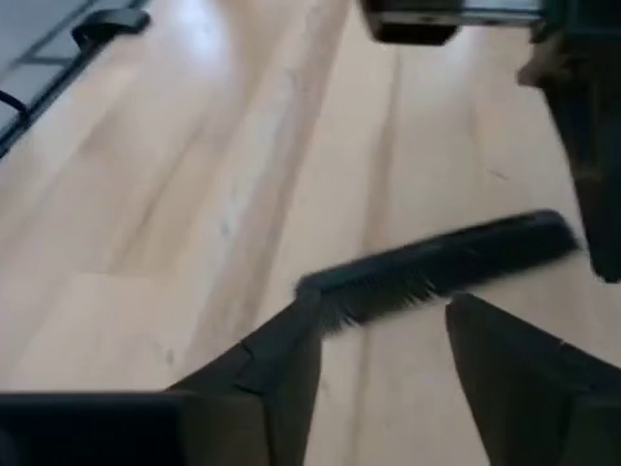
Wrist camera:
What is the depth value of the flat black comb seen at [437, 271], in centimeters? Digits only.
17.8
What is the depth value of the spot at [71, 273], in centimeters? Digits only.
20.4
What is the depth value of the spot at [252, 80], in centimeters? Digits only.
29.2
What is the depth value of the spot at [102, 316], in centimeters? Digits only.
18.7
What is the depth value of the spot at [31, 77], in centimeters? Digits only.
32.8
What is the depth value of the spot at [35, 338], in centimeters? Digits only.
18.4
